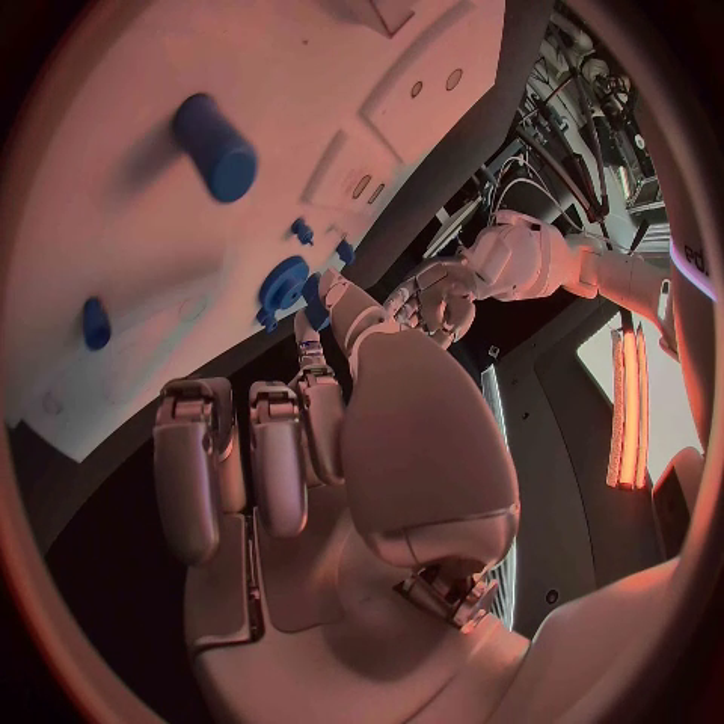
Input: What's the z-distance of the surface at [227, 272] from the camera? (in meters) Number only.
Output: 0.128
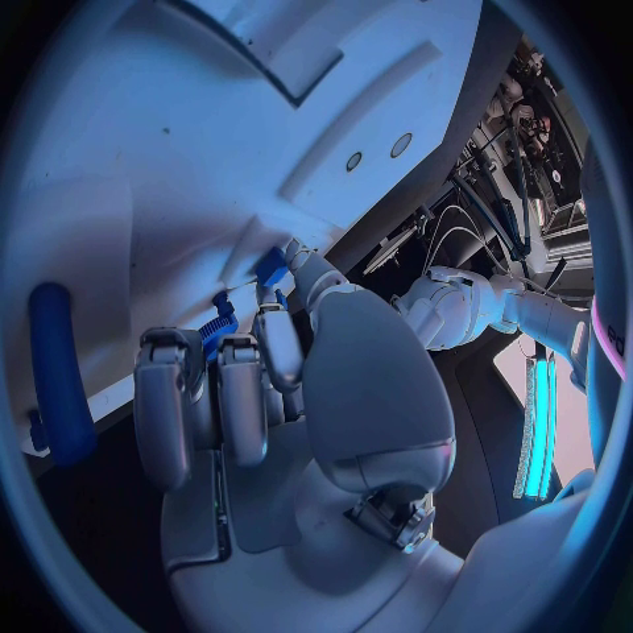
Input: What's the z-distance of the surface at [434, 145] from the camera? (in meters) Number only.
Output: 0.142
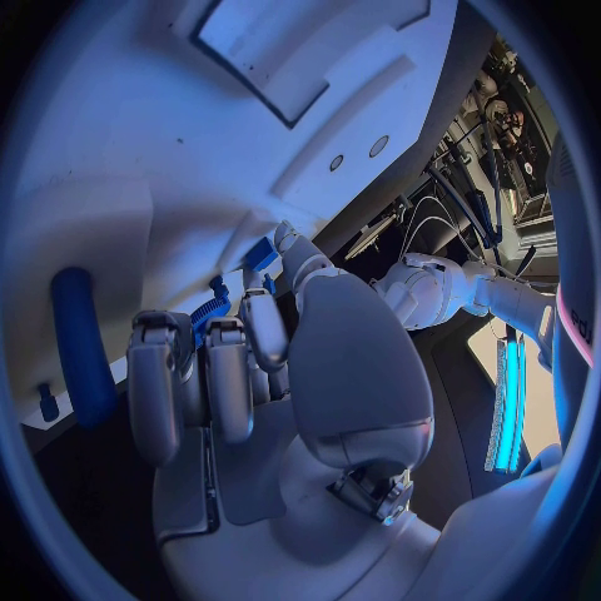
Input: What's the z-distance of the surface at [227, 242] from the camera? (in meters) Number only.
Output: 0.113
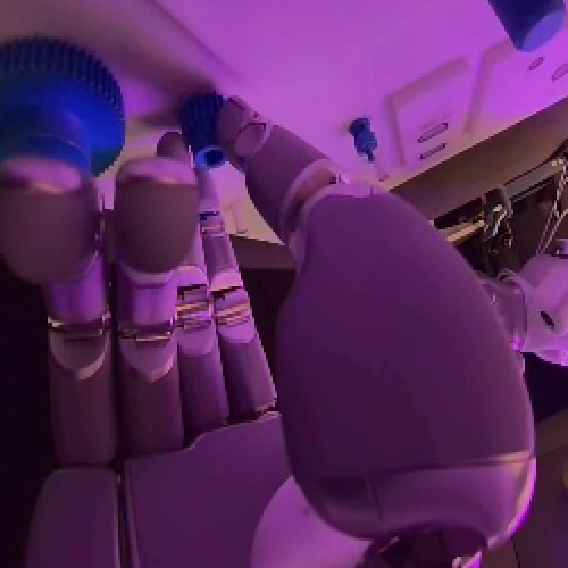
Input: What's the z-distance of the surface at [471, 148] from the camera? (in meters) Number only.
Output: 0.287
